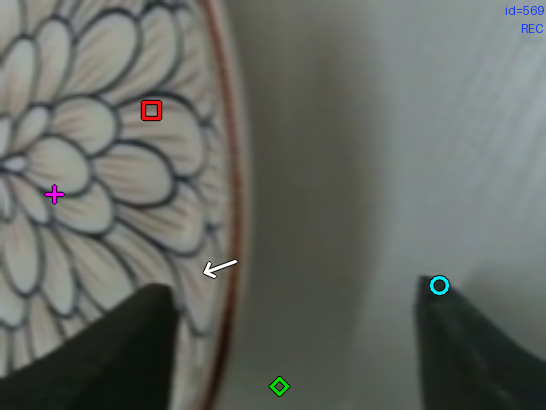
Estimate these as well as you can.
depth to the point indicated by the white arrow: 18.9 centimetres.
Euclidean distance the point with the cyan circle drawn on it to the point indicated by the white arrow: 6.8 centimetres.
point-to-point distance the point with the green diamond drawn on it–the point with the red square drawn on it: 7.0 centimetres.
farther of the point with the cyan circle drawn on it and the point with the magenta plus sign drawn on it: The point with the magenta plus sign drawn on it.
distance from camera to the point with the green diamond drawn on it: 18.4 centimetres.
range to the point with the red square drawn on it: 19.2 centimetres.
